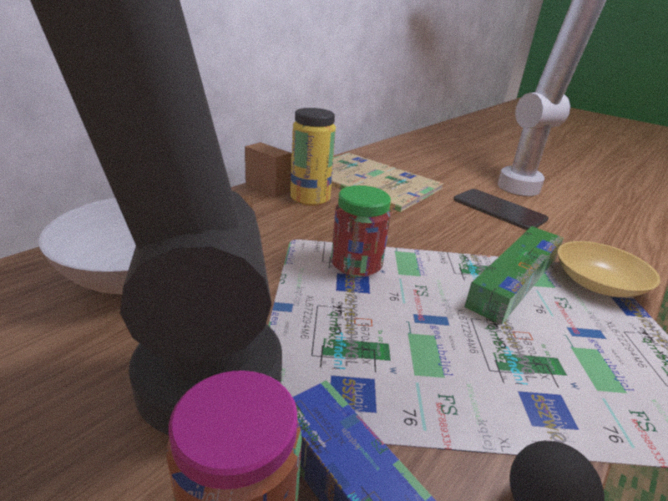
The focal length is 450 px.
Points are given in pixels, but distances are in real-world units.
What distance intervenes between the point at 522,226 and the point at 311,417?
523 mm

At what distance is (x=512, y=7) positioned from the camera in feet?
4.952

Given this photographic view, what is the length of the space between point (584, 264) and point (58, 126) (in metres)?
0.719

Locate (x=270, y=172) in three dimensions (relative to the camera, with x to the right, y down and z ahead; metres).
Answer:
(-0.103, -0.126, 0.723)

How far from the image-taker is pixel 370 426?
36.1 centimetres

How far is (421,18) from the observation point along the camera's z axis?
111.7cm

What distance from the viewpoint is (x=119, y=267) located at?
0.522m

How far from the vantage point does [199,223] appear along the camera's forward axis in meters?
0.277

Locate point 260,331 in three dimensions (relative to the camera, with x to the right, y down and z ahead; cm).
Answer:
(-5.1, 5.5, 30.8)

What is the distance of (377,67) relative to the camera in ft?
3.450

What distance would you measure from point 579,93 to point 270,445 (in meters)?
1.773

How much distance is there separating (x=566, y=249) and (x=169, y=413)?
1.744ft

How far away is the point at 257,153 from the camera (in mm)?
725

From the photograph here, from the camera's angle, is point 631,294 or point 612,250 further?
point 612,250

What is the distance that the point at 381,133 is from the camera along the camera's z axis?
117.3 centimetres

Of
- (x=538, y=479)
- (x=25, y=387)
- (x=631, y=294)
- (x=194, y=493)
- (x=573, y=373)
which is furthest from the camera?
(x=631, y=294)

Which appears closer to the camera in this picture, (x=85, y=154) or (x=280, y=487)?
(x=280, y=487)
